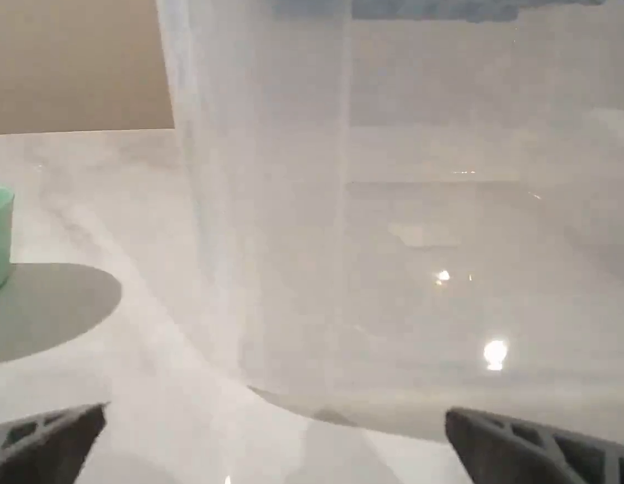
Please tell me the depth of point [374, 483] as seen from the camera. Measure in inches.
~6 in
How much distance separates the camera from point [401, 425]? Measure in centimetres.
~17 cm
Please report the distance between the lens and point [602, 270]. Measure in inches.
~7 in
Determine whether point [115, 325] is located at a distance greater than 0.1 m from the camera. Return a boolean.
True
